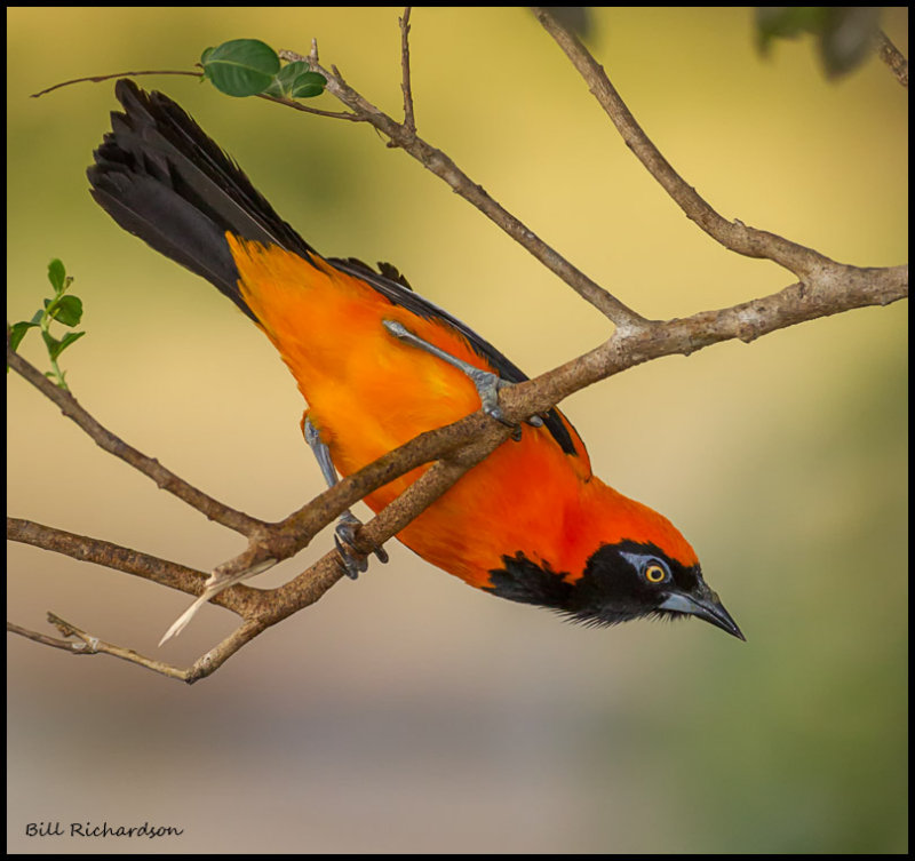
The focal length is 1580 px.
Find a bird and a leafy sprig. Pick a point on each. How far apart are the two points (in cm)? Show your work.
Bird: pixel (398, 390), depth ≈ 43.0 cm
Leafy sprig: pixel (52, 315), depth ≈ 35.8 cm
Difference in the image plane ≈ 7.8 cm
Depth difference = 43.0 - 35.8 = 7.2 cm
Distance = √(difference in the image plane² + depth difference²) = √(7.8² + 7.2²) = 10.6 cm
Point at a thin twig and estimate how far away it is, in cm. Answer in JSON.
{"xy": [670, 176], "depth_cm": 38.0}
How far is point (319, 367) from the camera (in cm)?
44.4
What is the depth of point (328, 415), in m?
0.443
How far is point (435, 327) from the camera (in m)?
0.443
